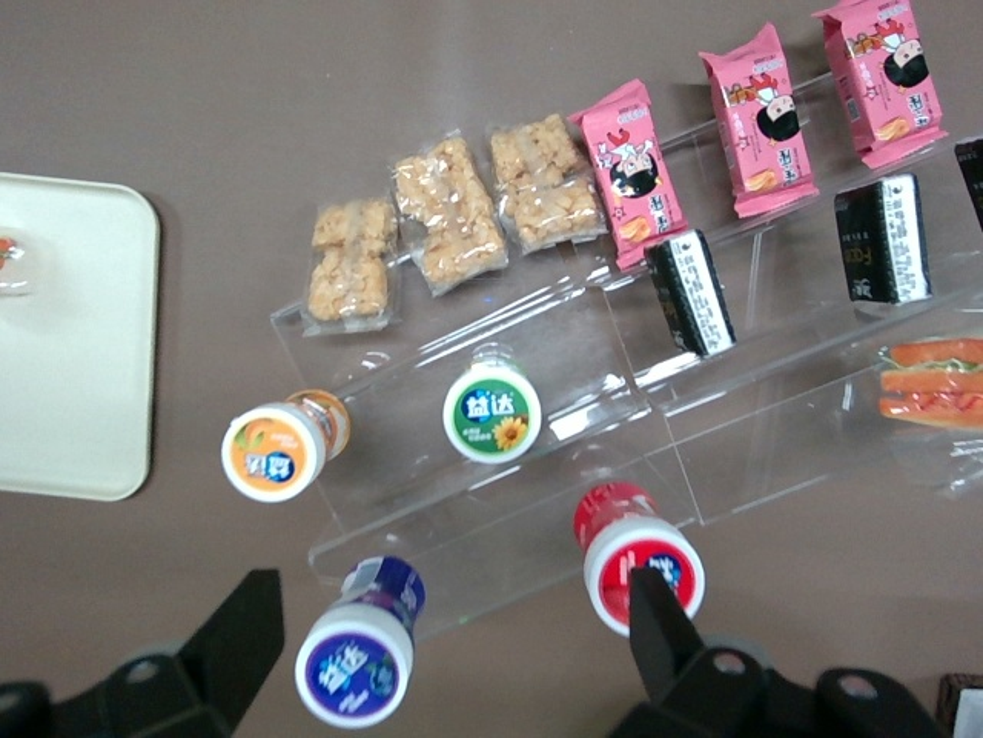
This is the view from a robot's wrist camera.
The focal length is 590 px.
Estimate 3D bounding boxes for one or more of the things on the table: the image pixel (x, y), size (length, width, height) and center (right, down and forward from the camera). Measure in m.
orange gum bottle: [271, 452], [0.056, 0.053, 0.171], [-0.123, 0.040, 0.421] m

